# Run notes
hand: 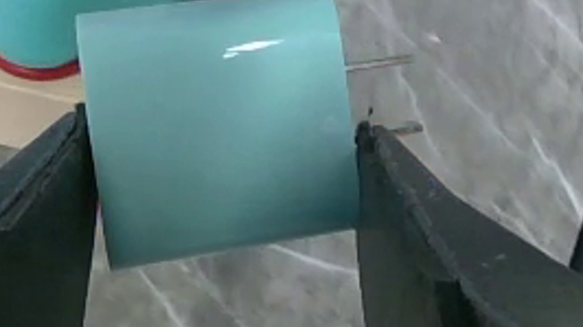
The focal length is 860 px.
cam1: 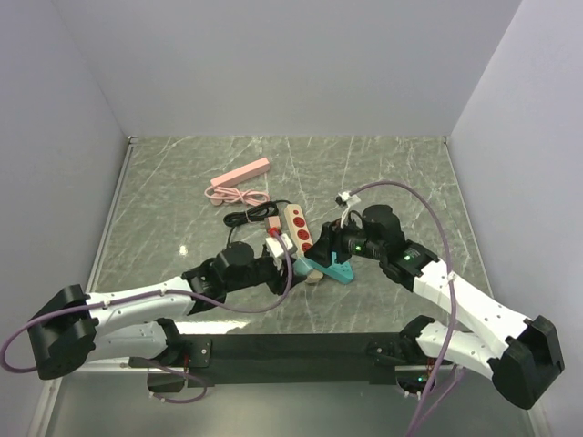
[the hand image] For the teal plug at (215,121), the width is 0.041 m.
